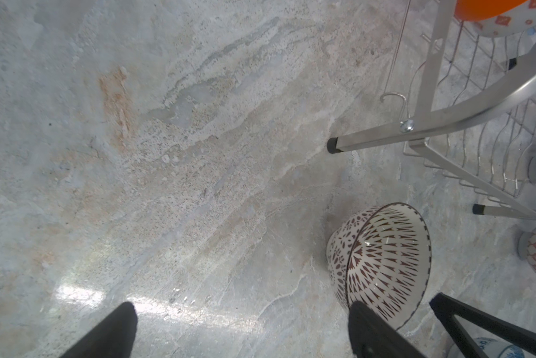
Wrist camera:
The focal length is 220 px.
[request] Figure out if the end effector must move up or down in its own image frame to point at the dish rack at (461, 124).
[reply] up
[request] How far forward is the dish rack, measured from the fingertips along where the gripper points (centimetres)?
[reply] 7.3 centimetres
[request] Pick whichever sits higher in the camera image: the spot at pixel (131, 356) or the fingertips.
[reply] the fingertips
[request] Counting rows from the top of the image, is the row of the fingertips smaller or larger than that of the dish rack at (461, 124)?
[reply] larger
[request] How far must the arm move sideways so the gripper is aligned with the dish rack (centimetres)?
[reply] right: 13.6 centimetres
